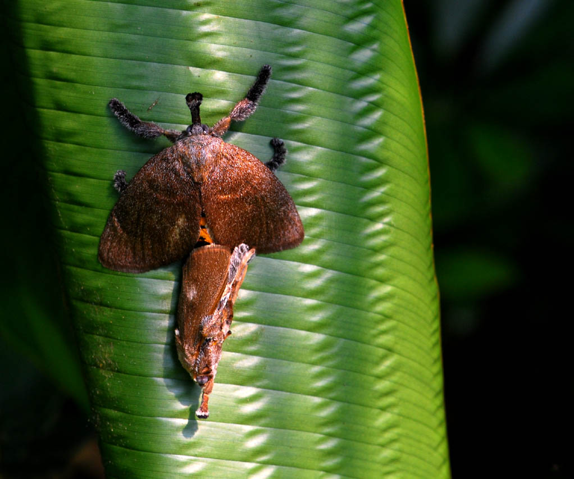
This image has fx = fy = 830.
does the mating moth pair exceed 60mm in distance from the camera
Yes.

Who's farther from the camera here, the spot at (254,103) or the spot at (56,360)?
spot at (56,360)

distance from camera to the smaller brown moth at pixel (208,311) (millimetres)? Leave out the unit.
132

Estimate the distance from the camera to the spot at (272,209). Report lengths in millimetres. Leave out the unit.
140

